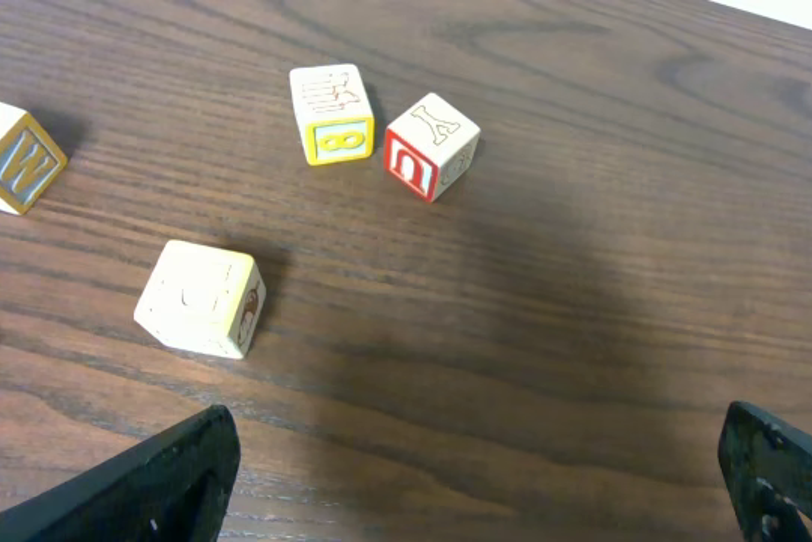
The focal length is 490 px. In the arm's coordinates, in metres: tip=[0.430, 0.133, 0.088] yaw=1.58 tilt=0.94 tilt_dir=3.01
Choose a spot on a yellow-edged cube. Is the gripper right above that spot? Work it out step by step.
Yellow-edged cube: pixel (27, 155)
Where the gripper would land: (417, 487)
Gap right in the image ≈ -0.155 m
Gap up in the image ≈ 0.106 m
Image right, in the arm's axes = (cos(yaw), sin(yaw)) = (cos(1.58), sin(1.58)) = (-0.009, 1.000)
Image up, in the arm's axes = (-sin(yaw), cos(yaw)) = (-1.000, -0.009)
Move = gap right * image right + gap up * image up = -0.155 * (-0.009, 1.000) + 0.106 * (-1.000, -0.009) = (-0.105, -0.156) m
Goal = tip + move = (0.430, 0.133) + (-0.105, -0.156) = (0.325, -0.023) m
Length of the move = sqrt((-0.105)^2 + (-0.156)^2) = 0.188 m
Lined up (within 0.02 m)? 0.188 >= 0.02, so no
